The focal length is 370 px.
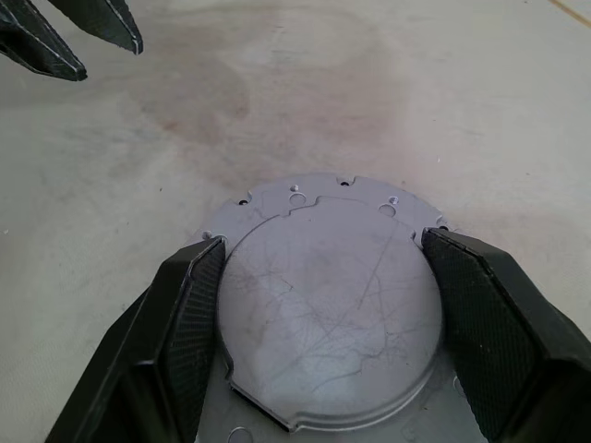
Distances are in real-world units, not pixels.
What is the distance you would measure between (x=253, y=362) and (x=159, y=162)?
0.096 meters

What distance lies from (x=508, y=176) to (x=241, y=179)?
0.339ft

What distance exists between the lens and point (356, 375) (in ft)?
0.259

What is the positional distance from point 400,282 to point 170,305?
57 millimetres

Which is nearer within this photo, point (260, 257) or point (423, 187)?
point (260, 257)

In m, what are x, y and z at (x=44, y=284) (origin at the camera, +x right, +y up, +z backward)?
(-0.079, -0.021, -0.115)

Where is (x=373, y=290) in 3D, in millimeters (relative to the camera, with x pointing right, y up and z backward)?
(21, -18, -92)

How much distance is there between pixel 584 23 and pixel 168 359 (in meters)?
0.261

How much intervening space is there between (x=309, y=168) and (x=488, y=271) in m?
0.087

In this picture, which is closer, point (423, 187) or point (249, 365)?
point (249, 365)

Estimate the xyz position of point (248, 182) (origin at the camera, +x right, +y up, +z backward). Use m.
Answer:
(-0.017, 0.015, -0.141)

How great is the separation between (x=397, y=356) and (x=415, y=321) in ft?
0.033

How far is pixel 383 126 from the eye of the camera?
157mm

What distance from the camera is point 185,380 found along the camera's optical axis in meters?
0.066

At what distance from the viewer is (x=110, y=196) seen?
0.136m

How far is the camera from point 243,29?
201 millimetres

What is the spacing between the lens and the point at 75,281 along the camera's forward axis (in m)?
0.116

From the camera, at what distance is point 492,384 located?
0.220 ft

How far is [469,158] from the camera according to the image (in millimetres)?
145

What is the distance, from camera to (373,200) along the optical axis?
0.368 ft
